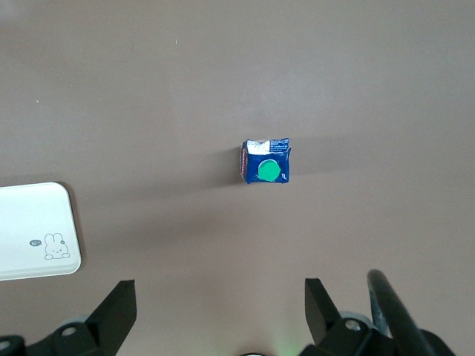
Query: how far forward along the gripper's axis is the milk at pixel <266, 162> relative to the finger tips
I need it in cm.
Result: 26.4
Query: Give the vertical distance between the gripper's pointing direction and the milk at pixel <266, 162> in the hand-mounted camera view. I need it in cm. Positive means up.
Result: 5.5
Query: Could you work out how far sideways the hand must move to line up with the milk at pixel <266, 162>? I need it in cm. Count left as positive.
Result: -5.3
